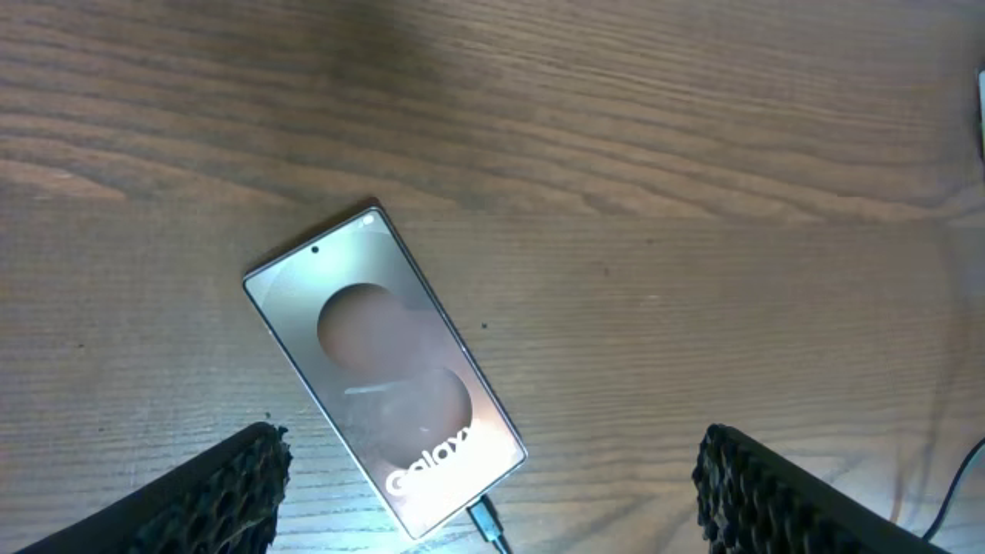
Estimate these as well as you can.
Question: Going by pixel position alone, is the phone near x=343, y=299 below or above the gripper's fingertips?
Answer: above

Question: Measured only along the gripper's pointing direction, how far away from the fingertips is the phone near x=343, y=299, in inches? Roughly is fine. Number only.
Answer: 6

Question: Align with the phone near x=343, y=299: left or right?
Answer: left

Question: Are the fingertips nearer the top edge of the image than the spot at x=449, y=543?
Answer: yes

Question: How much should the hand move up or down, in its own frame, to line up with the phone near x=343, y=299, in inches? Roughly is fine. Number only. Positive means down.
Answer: 2

